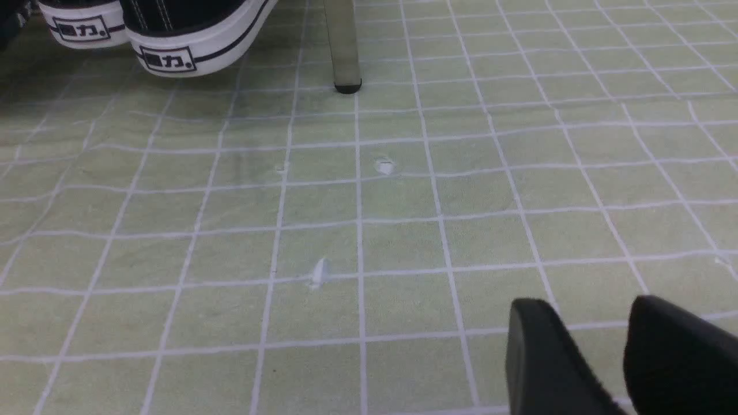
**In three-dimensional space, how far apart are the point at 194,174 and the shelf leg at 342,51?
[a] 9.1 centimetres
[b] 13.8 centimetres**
b

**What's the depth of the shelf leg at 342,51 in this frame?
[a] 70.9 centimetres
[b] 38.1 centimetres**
b

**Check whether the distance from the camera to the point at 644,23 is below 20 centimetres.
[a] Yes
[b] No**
b

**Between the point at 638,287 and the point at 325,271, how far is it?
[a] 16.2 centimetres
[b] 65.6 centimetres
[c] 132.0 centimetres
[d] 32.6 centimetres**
a

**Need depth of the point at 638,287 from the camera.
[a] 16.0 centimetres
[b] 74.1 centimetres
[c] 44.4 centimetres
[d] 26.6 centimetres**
d

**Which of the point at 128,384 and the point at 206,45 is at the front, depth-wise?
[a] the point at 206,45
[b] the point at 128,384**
b

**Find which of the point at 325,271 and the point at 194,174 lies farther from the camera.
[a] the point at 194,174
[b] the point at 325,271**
a

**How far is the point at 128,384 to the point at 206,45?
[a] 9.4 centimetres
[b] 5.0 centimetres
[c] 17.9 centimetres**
c

